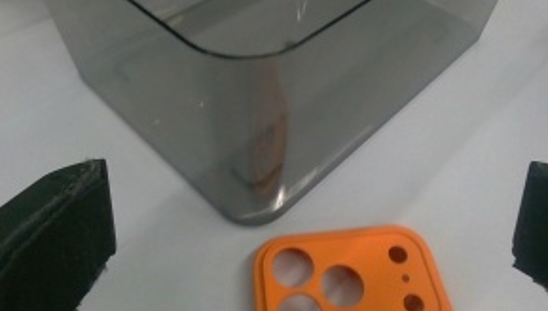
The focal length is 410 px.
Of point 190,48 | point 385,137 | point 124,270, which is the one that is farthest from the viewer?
point 385,137

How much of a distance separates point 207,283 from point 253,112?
3.24 inches

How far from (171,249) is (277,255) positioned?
1.86 inches

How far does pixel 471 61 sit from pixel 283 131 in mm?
179

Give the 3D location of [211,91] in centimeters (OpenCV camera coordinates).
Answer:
(-1.9, -1.9, 12.2)

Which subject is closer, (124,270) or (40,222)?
(40,222)

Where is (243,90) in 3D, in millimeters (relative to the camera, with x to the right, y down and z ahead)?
(-9, -19, 117)

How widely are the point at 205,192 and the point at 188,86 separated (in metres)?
0.07

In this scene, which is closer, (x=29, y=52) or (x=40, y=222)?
(x=40, y=222)

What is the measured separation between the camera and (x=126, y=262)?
17.5 centimetres

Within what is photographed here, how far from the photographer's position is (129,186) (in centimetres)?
19.9

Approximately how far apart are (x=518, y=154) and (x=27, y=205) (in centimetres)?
22.4

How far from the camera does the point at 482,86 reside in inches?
9.68

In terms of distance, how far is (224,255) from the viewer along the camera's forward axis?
178 millimetres

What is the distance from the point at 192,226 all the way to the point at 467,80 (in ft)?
0.60

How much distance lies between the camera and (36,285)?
6.2 cm

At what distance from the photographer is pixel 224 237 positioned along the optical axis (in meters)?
0.18

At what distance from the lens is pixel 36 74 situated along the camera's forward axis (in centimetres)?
24.6

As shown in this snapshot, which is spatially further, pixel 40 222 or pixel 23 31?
pixel 23 31

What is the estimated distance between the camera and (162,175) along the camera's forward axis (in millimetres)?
203

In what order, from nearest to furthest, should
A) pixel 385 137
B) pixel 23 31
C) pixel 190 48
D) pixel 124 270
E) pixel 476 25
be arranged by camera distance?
pixel 190 48
pixel 124 270
pixel 385 137
pixel 476 25
pixel 23 31

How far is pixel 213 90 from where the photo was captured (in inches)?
4.75

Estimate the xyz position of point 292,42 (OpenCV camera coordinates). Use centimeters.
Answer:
(1.2, -7.4, 26.8)
